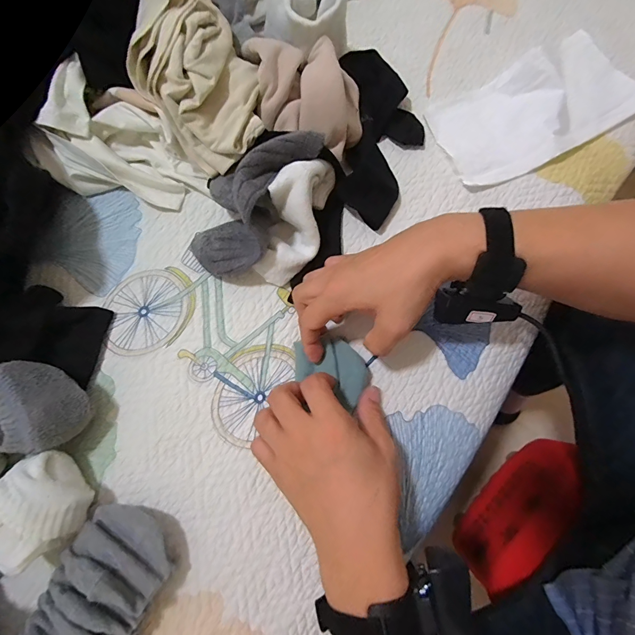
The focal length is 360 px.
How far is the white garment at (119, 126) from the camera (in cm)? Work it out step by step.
Edges: (47, 96), (210, 197)
Real span ~ 22.1 cm
Span in the image = sqrt((210 - 47)**2 + (197 - 96)**2) = 192 px
Depth = focal length * real span / span in the image = 360 * 22.1 / 192 = 41.4 cm
